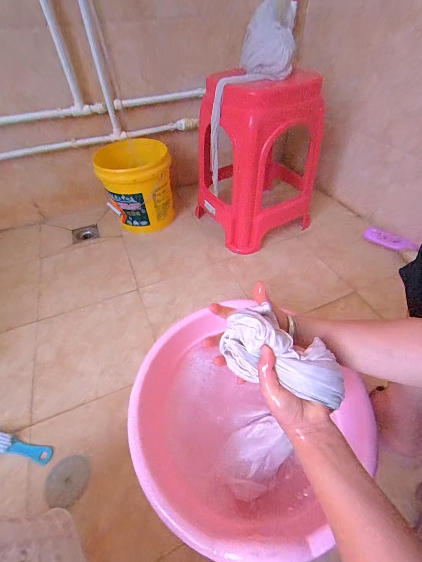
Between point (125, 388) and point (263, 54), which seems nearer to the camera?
point (125, 388)

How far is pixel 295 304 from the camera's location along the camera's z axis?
2.502 feet

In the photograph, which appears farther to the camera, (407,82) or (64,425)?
(407,82)

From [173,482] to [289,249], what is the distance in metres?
0.761

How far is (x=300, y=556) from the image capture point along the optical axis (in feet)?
0.986

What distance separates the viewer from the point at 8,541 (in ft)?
1.038

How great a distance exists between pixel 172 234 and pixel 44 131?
1.888 feet

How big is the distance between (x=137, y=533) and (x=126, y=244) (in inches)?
32.72

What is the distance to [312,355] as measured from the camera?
0.965 ft

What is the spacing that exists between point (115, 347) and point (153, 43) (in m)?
1.040

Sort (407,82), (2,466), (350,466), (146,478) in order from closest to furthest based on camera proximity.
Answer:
1. (350,466)
2. (146,478)
3. (2,466)
4. (407,82)

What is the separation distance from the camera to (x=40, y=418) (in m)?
0.562

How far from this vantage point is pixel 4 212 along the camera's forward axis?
3.285 ft

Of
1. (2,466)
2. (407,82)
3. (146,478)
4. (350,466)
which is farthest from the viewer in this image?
(407,82)

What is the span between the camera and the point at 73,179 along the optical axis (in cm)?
105.8

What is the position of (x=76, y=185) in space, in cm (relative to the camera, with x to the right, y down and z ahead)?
(-57.1, -40.7, 107.8)

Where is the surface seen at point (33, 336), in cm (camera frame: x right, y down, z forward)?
(-50.5, 15.7, 72.0)

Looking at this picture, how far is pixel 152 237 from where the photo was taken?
3.352 ft

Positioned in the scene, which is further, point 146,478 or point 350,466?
point 146,478

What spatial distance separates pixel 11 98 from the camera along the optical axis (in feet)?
2.679

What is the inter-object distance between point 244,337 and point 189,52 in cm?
125.7

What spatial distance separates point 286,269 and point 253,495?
2.059 ft

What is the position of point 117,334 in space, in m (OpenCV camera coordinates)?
(-0.260, 0.150, 0.708)
